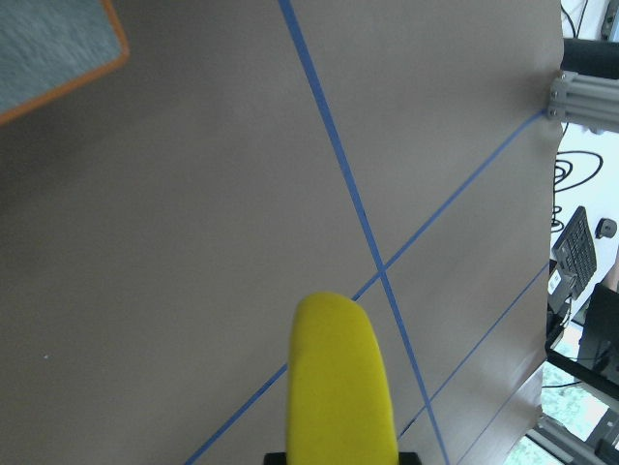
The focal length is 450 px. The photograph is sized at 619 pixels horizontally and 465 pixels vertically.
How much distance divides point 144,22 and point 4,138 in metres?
0.107

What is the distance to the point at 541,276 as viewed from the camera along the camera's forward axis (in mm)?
947

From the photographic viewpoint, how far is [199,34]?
300 mm

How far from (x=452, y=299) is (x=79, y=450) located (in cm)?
55.6

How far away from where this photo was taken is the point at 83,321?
33.4 centimetres

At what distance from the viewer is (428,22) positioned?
432 millimetres

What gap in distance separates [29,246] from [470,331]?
74.9 centimetres

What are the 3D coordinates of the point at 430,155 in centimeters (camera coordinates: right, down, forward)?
(14.1, -9.2, 52.4)

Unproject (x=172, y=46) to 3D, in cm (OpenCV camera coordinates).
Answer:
(-8.9, -12.3, 29.3)

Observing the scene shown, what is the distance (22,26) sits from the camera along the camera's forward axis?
0.657 feet

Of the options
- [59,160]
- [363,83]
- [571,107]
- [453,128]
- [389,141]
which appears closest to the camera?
[59,160]

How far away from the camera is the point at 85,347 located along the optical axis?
1.129ft

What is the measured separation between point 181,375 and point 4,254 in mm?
197

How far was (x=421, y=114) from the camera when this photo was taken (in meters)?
0.482

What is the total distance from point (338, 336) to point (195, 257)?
0.241m

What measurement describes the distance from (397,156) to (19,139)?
1.138 ft

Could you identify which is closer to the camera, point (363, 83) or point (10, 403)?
point (10, 403)

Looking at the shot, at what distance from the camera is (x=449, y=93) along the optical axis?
49.8 cm

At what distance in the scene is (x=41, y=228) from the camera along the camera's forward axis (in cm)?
28.8

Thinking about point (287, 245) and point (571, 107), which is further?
point (571, 107)

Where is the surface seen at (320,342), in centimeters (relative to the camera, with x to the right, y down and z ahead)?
(0.4, 3.8, 15.6)

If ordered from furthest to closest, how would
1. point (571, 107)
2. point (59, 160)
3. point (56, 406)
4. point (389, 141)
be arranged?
point (571, 107) → point (389, 141) → point (56, 406) → point (59, 160)

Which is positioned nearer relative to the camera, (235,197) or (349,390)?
(349,390)
